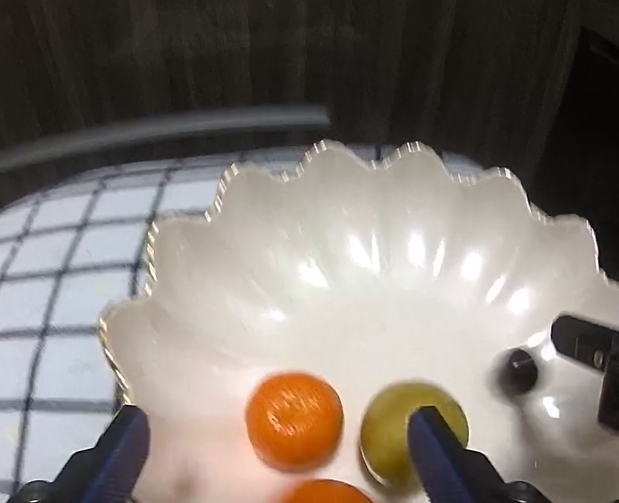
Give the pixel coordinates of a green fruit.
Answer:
(398,430)

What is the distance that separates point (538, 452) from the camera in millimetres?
172

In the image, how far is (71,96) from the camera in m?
0.495

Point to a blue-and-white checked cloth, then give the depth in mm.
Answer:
[20, 318], 224 mm

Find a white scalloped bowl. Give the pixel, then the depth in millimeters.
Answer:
(349, 252), 263 millimeters

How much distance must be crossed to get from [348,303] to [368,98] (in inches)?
17.46

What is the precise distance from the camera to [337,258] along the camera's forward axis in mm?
261

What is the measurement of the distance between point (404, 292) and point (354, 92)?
425 millimetres

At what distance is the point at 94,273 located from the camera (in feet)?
0.847

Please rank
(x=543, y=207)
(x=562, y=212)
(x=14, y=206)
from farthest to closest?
(x=543, y=207) > (x=562, y=212) > (x=14, y=206)

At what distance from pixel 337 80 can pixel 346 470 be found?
535 mm

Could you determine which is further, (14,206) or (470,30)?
(470,30)

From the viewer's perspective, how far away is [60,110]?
505mm

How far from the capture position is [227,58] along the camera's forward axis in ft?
1.689

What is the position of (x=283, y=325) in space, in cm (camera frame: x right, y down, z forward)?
(-1.5, 4.3, 23.3)

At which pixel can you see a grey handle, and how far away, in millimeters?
(158, 134), 565 millimeters

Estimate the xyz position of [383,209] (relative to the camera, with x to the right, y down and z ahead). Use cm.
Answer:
(5.0, -2.9, 26.7)

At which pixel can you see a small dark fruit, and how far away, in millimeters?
(520, 369), 203 millimeters

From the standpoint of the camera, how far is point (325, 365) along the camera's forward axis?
0.218 meters

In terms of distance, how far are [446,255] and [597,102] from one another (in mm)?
492

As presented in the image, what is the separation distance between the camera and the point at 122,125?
1.805 ft

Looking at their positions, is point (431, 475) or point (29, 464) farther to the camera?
point (29, 464)
